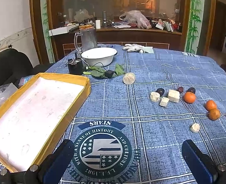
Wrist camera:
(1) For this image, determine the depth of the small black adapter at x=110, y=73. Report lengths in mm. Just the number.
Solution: 436
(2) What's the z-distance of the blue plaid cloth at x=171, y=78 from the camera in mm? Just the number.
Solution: 432
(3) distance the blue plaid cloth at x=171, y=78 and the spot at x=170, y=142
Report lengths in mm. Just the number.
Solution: 271
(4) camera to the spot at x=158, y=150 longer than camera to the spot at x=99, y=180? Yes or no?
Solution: Yes
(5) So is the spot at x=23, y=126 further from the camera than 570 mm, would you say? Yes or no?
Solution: No
